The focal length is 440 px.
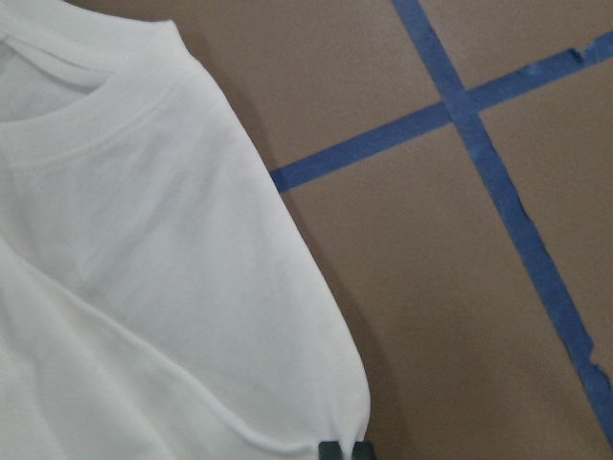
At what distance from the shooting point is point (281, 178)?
177 mm

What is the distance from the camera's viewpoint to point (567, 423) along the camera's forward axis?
0.482 feet

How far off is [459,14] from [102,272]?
0.177 m

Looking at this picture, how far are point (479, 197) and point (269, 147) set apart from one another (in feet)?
0.274

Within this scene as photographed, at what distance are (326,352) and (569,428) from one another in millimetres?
84

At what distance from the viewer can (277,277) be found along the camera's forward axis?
6.51 inches

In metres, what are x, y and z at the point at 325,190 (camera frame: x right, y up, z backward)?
(0.007, 0.015, -0.172)

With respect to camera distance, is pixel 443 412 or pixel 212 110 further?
pixel 212 110

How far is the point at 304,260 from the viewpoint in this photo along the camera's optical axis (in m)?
0.164

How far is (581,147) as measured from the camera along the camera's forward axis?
162mm

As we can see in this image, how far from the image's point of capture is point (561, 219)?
6.19 inches

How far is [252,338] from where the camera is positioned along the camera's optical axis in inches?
6.53

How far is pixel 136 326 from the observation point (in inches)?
6.73

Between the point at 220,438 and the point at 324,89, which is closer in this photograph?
the point at 220,438

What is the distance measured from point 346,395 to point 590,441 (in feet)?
0.268

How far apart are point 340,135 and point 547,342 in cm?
10.6

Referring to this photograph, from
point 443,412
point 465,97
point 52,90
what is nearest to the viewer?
point 443,412

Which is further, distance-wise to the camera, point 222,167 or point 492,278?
point 222,167

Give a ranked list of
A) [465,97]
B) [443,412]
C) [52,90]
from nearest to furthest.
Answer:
[443,412] → [465,97] → [52,90]

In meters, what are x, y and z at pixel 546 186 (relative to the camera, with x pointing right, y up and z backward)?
(0.087, 0.015, -0.160)

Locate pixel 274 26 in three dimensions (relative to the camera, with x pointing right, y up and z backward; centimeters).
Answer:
(-1.4, 8.7, -19.1)

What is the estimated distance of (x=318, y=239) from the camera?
16.9cm

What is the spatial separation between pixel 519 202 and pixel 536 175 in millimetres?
11
